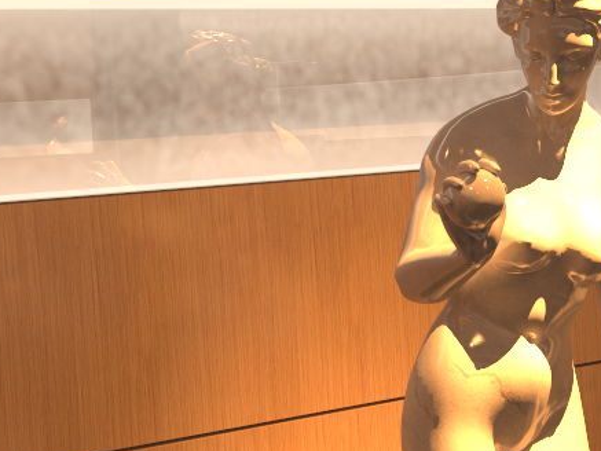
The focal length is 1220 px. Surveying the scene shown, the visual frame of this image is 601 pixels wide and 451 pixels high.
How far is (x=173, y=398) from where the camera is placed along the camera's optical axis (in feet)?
8.25

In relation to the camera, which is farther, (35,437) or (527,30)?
(35,437)

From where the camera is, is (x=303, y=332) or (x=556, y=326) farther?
(x=303, y=332)

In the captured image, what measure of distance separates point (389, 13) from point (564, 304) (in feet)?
2.85

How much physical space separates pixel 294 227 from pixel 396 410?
50 cm

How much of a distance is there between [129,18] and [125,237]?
17.3 inches

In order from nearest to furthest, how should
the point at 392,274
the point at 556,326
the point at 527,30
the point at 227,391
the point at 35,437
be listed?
1. the point at 527,30
2. the point at 556,326
3. the point at 35,437
4. the point at 227,391
5. the point at 392,274

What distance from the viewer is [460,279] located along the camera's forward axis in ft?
6.54

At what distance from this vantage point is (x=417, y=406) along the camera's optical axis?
2190mm

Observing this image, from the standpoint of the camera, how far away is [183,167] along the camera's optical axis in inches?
98.7

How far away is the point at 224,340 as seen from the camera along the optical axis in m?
2.57

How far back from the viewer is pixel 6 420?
2344mm

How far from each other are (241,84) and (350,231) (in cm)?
41

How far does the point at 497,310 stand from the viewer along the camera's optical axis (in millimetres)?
2162

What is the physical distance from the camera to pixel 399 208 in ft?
9.08

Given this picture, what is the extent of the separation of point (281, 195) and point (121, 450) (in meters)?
0.62

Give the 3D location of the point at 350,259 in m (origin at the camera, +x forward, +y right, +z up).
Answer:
(2.71, 0.11, -0.07)

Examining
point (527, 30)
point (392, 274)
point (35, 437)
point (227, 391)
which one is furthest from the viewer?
point (392, 274)

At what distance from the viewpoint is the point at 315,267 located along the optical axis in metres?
2.67

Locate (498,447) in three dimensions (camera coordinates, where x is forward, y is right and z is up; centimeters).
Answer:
(221, 35, -40)

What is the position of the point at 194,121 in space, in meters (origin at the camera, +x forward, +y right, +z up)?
(2.51, -0.22, 0.22)

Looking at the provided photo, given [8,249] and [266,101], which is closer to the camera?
[8,249]

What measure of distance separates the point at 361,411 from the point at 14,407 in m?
0.79
